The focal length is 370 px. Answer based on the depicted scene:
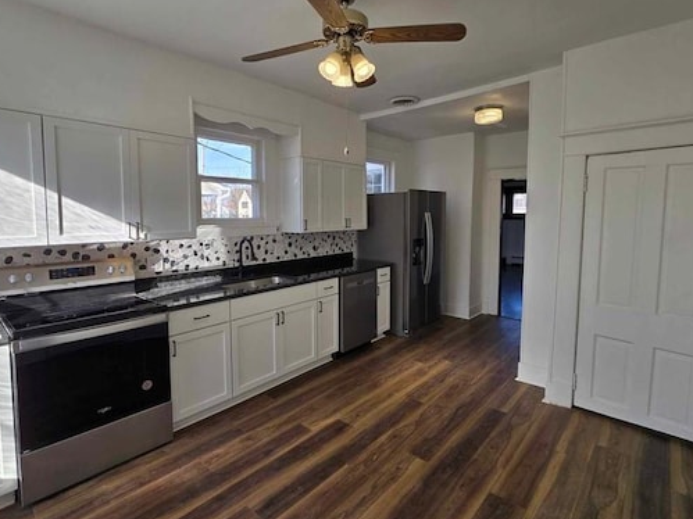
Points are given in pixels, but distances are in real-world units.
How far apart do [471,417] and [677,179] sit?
210 centimetres

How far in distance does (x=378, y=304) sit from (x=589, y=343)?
2057 mm

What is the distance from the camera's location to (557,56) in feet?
9.12

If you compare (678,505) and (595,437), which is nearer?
(678,505)

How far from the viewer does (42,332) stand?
188 cm

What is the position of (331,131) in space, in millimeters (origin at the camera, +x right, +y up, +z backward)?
(-174, 1395, -3965)

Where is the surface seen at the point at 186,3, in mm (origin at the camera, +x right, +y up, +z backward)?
(-909, 1456, -2018)

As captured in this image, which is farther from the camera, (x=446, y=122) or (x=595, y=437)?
(x=446, y=122)

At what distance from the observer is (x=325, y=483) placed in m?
2.17

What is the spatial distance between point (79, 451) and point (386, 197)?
3700 millimetres

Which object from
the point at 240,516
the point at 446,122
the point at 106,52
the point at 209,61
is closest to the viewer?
the point at 240,516

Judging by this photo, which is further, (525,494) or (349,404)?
(349,404)

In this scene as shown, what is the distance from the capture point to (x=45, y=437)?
6.41 feet

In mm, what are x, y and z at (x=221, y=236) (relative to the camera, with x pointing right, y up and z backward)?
(-1143, 218, -3362)

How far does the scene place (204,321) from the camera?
8.65 feet

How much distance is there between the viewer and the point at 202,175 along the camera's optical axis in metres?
3.22

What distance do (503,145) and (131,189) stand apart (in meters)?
4.60

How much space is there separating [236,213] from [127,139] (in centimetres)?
123

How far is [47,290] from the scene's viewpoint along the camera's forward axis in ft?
7.68

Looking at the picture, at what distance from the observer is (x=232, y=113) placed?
3065mm

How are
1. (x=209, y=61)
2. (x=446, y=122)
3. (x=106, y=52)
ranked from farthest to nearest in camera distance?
(x=446, y=122)
(x=209, y=61)
(x=106, y=52)

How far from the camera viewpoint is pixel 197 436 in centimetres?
258

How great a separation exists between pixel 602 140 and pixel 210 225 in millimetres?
3129
